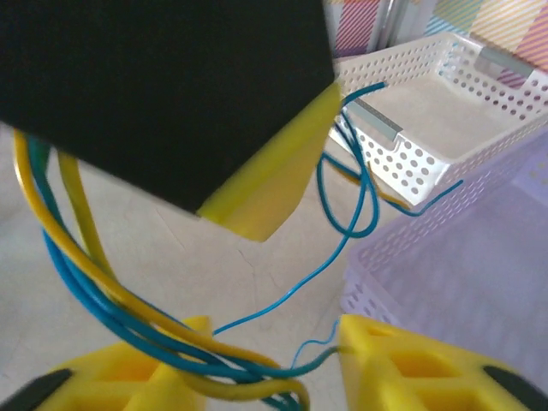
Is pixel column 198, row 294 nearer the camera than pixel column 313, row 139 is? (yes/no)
No.
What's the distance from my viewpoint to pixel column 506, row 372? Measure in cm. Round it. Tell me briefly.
Estimated at 6 centimetres.
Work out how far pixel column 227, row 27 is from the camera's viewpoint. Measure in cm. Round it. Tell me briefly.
5 centimetres, roughly.
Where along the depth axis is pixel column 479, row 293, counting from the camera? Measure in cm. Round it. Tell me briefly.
Looks like 32 centimetres.
